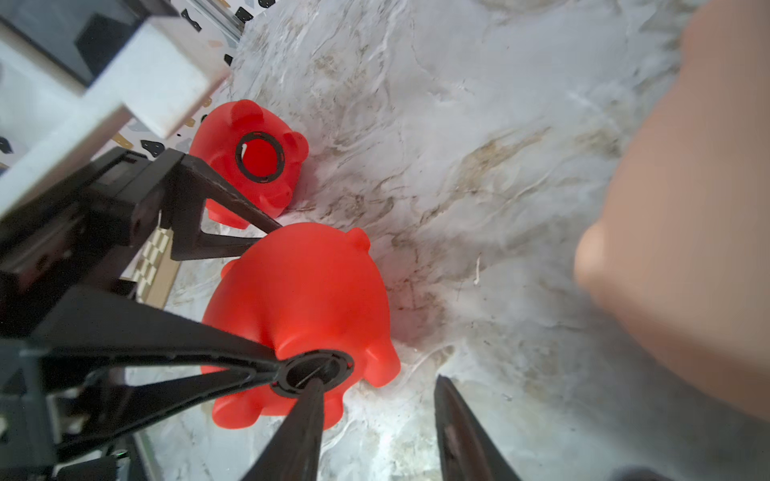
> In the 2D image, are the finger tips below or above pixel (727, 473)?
above
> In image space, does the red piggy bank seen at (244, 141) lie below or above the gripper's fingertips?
above
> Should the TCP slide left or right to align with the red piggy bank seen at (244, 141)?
left
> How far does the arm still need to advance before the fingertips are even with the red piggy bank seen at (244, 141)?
19.4 centimetres
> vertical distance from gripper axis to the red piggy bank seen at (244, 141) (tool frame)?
up by 5.2 centimetres
